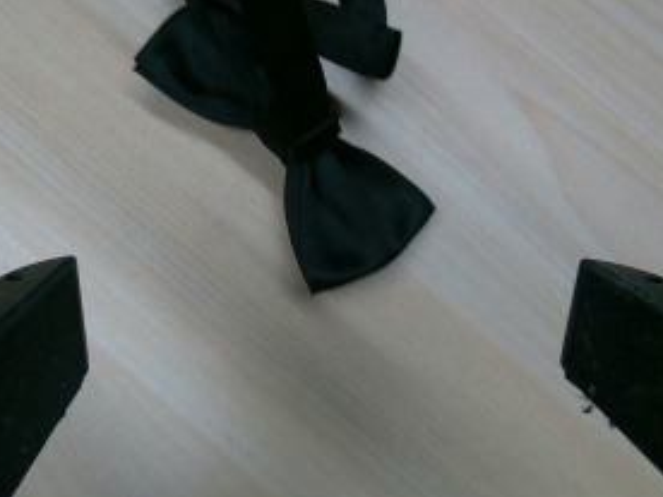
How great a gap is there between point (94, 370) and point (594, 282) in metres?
0.14

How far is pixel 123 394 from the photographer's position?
159 millimetres

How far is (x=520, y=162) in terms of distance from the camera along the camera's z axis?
0.18 m

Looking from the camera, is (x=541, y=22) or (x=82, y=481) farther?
(x=541, y=22)

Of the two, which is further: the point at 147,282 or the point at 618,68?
the point at 618,68

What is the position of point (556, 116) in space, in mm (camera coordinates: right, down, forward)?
(74, -44, 182)

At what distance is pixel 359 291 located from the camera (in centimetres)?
17.0

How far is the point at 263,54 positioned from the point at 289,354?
0.09 m

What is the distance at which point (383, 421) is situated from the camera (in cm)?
16.9

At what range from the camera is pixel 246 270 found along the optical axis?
0.17 m

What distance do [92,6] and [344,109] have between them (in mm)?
90

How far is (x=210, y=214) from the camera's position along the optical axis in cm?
16.5

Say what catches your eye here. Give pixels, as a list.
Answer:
- bow tie [299, 126]

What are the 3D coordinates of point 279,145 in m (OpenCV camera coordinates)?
(-0.016, -0.032, 0.160)

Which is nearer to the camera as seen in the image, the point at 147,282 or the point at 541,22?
the point at 147,282

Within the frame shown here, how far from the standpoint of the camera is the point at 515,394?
0.17 meters

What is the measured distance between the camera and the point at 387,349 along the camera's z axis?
171 mm

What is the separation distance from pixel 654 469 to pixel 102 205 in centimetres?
19.7
